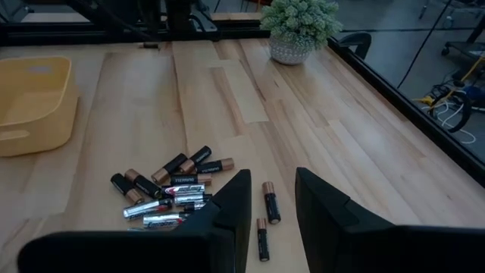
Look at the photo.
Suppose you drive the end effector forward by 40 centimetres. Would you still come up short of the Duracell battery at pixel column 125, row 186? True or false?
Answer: False
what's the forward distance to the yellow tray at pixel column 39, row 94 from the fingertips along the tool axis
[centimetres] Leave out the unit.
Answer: 28.9
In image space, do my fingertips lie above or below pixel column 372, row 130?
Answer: Below
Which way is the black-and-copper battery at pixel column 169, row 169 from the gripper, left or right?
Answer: left
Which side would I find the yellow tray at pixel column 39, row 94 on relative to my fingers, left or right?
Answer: left
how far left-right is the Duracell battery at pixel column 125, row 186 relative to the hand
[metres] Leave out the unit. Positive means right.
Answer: -0.146
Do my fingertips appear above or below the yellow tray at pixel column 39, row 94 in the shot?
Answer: Below
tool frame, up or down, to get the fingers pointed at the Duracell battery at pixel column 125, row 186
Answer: down
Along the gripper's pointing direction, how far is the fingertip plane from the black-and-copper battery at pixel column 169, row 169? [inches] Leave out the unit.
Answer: 6.9
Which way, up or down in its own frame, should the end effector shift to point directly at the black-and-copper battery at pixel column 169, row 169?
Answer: down
